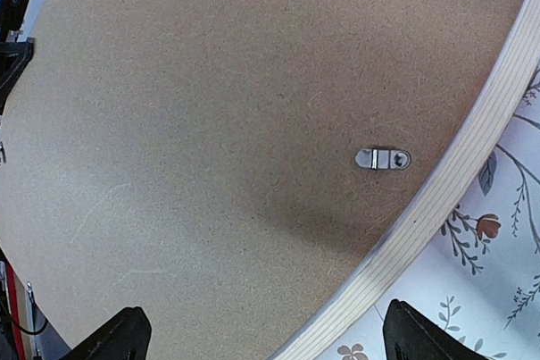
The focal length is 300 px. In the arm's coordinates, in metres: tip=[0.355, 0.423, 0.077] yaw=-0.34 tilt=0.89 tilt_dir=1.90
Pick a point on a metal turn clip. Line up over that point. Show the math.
Metal turn clip: at (375, 158)
Where the gripper would land: (325, 299)
Error right in the picture ≈ 0.028 m
Error up in the picture ≈ 0.061 m
Picture right, in the arm's axes = (cos(yaw), sin(yaw)) = (cos(-0.34), sin(-0.34)) = (0.943, -0.333)
Picture up, in the arm's axes = (-sin(yaw), cos(yaw)) = (0.333, 0.943)
Move = error right × picture right + error up × picture up = 0.028 × (0.943, -0.333) + 0.061 × (0.333, 0.943) = (0.047, 0.048) m
Goal = tip + move = (0.355, 0.423) + (0.047, 0.048) = (0.402, 0.471) m
Length of the move = √(0.047² + 0.048²) = 0.067 m
Lined up already (within 0.02 m)? 0.067 ≥ 0.02, so no
